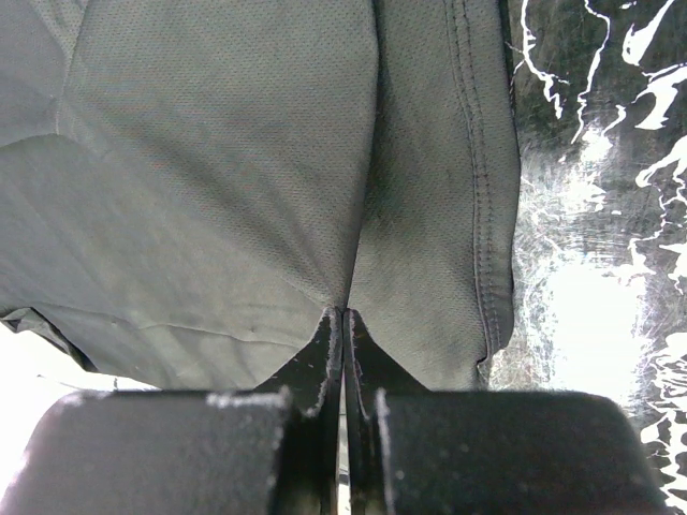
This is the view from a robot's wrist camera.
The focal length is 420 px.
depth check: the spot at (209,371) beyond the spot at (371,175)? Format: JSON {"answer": true}
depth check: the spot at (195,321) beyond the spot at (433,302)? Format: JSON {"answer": true}
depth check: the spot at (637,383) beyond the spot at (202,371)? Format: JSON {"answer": false}
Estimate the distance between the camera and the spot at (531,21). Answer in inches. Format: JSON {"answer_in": 4.4}
